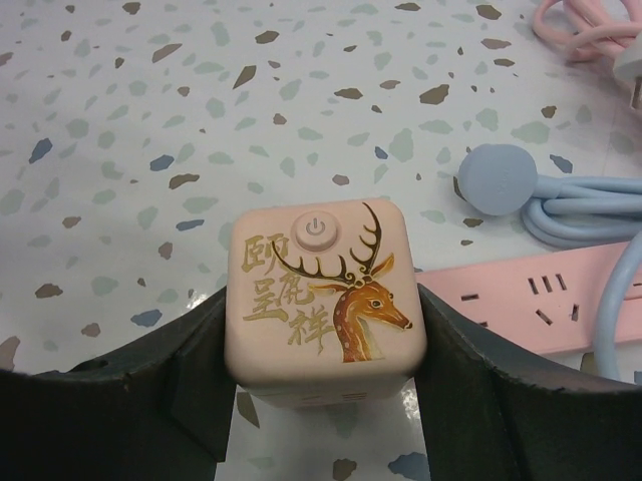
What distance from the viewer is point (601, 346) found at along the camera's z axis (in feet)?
0.511

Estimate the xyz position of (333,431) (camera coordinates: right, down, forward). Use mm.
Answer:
(2, 77, 164)

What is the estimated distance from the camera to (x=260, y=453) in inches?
6.36

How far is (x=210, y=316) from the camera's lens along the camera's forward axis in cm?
10.9

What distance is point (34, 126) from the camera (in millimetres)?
241

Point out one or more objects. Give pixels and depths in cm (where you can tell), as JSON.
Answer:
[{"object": "table", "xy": [119, 120], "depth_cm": 23.9}, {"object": "blue cord", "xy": [581, 215]}, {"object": "cube", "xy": [326, 290], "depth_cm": 10.5}, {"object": "pink strip", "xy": [541, 296], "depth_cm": 17.1}]

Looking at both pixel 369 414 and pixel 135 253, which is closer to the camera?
pixel 369 414

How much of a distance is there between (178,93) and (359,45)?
0.121 meters

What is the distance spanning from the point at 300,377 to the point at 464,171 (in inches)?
5.57

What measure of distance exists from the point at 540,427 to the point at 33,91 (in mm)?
324

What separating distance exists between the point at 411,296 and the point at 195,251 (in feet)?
0.434

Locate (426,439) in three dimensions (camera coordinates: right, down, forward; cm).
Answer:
(2.9, 5.8, 11.8)

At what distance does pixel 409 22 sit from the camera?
0.864ft

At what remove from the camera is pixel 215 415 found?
0.108 meters

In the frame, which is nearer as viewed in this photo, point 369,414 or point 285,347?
point 285,347

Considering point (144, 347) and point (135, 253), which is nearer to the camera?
point (144, 347)

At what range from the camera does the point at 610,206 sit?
18.7 cm

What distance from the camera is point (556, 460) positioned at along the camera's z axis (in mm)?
56
